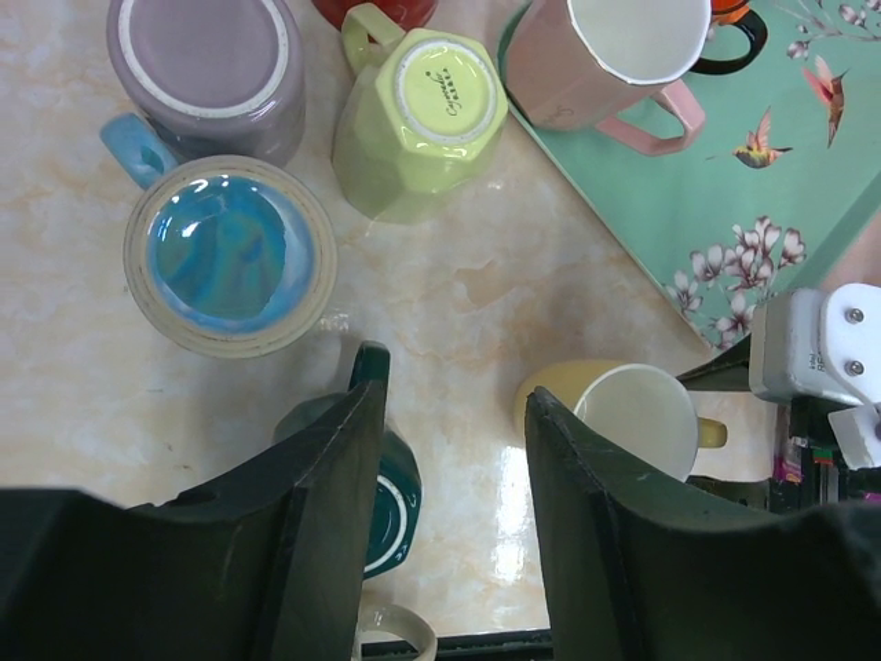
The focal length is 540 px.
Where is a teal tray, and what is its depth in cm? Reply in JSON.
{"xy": [726, 234], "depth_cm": 41.4}
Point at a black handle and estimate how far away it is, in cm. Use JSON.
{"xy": [750, 24], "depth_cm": 32.3}
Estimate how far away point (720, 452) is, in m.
0.423
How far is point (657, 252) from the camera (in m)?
0.398
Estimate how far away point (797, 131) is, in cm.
43.0
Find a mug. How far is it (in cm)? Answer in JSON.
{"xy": [635, 405], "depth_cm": 30.3}
